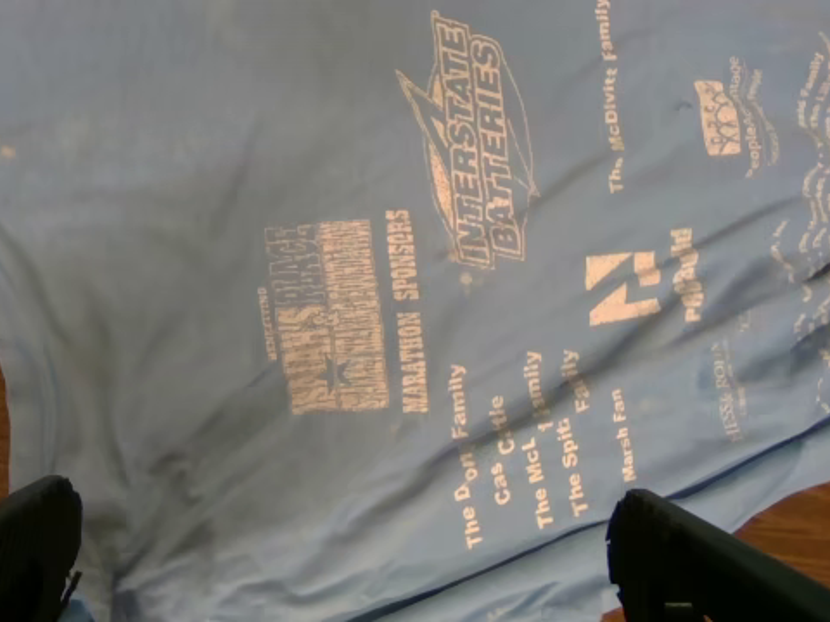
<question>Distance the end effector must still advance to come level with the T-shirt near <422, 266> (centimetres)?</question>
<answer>About 17.5 centimetres</answer>
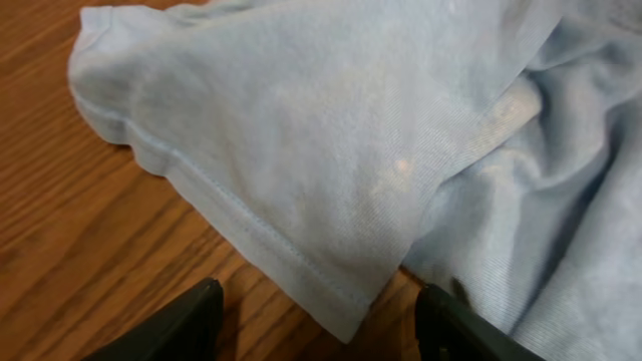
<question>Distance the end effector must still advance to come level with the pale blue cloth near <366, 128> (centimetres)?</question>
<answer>About 2.8 centimetres</answer>
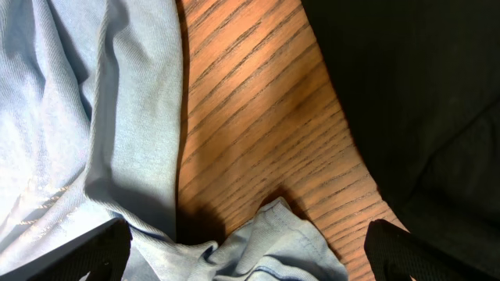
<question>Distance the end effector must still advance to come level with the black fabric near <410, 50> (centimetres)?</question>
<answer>About 6.3 centimetres</answer>
